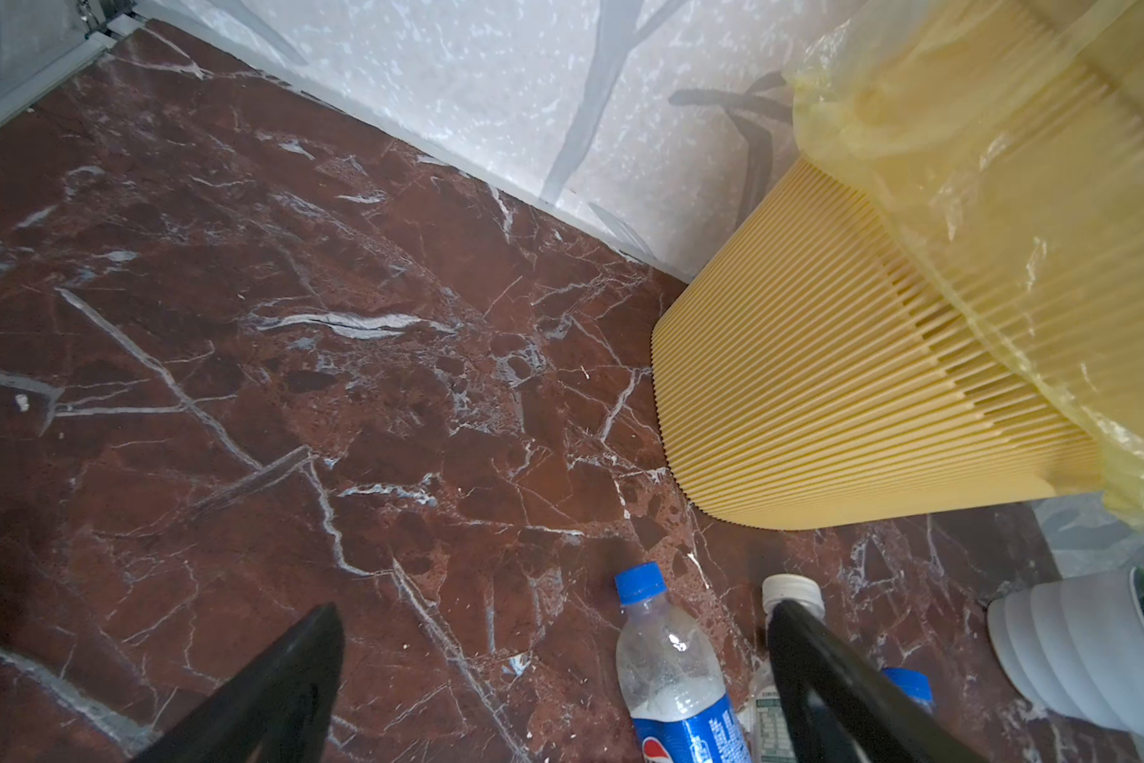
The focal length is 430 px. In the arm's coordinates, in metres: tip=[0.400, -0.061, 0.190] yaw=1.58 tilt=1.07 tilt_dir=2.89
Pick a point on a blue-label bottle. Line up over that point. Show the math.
Blue-label bottle: at (669, 671)
Where the gripper would land: (415, 654)
Error right in the picture ≈ 0.135 m
Error up in the picture ≈ -0.009 m
Picture right, in the arm's axes = (cos(yaw), sin(yaw)) = (cos(1.58), sin(1.58)) = (-0.009, 1.000)
Picture up, in the arm's axes = (-sin(yaw), cos(yaw)) = (-1.000, -0.009)
Move = error right · picture right + error up · picture up = 0.135 · (-0.009, 1.000) + (-0.009) · (-1.000, -0.009) = (0.008, 0.135) m
Target = tip + move = (0.400, -0.061) + (0.008, 0.135) = (0.408, 0.074) m
Distance to move = √(0.008² + 0.135²) = 0.135 m
Lined up before the move (within 0.02 m)? 0.135 ≥ 0.02, so no
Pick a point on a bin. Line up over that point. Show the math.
Bin: at (877, 373)
Where the gripper would land: (415, 654)
Error right in the picture ≈ 0.177 m
Error up in the picture ≈ 0.107 m
Picture right, in the arm's axes = (cos(yaw), sin(yaw)) = (cos(1.58), sin(1.58)) = (-0.009, 1.000)
Picture up, in the arm's axes = (-sin(yaw), cos(yaw)) = (-1.000, -0.009)
Move = error right · picture right + error up · picture up = 0.177 · (-0.009, 1.000) + 0.107 · (-1.000, -0.009) = (-0.109, 0.176) m
Target = tip + move = (0.400, -0.061) + (-0.109, 0.176) = (0.291, 0.115) m
Distance to move = √((-0.109)² + 0.176²) = 0.207 m
Lined up before the move (within 0.02 m)? 0.207 ≥ 0.02, so no
